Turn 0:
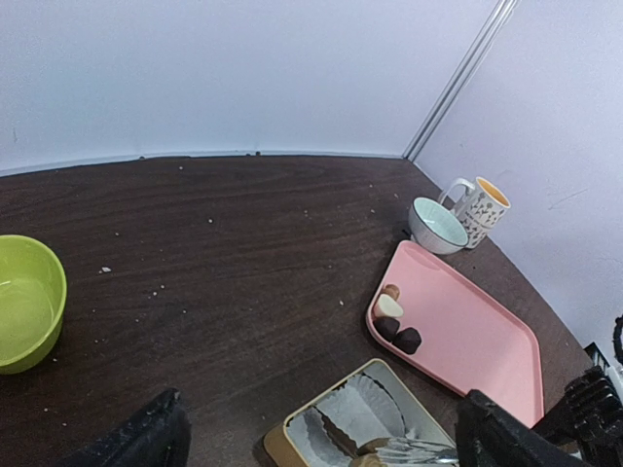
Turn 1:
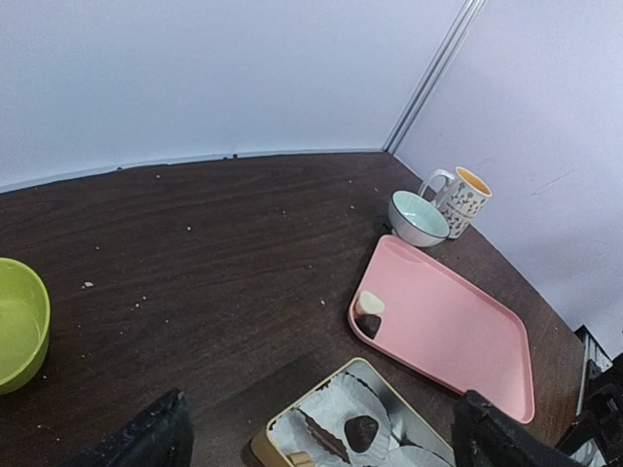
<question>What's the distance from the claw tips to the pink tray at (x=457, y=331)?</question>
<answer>38.8cm</answer>
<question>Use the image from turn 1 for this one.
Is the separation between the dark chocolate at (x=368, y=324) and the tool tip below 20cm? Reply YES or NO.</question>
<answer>NO</answer>
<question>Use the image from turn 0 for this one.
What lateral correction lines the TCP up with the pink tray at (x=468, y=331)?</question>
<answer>20.5cm to the right</answer>
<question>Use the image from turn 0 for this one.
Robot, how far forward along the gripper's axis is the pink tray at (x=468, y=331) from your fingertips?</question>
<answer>27.2cm</answer>
